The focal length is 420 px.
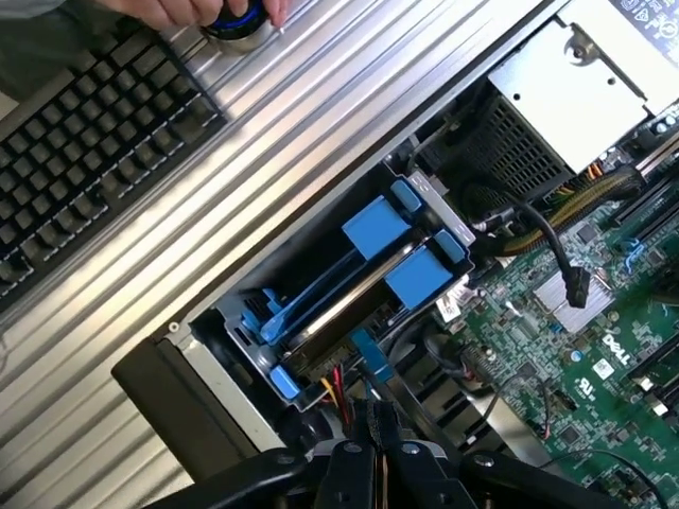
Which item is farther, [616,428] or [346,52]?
[346,52]

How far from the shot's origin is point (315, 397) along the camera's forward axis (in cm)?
20.3

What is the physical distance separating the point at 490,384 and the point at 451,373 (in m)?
0.039

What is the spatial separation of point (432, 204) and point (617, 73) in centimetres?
10.3

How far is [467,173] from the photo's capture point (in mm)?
288

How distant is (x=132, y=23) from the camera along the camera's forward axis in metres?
0.353

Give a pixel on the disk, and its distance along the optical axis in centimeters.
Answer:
[355, 300], 21.0 centimeters

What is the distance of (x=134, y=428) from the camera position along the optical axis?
372mm

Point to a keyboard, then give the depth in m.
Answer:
(85, 159), 0.344 m

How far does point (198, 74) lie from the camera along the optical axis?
15.01 inches

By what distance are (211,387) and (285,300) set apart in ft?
0.224

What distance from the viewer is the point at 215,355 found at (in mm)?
197

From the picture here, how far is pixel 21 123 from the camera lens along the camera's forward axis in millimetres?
356

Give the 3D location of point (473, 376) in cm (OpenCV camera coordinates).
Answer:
(10.6, 9.3, 32.8)

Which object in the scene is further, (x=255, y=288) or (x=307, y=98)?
(x=307, y=98)

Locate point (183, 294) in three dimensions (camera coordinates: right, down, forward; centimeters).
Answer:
(-14.0, 3.1, 37.5)

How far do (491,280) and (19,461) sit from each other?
449mm

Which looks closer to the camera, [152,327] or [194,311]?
[194,311]

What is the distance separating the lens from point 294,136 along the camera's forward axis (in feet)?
1.227
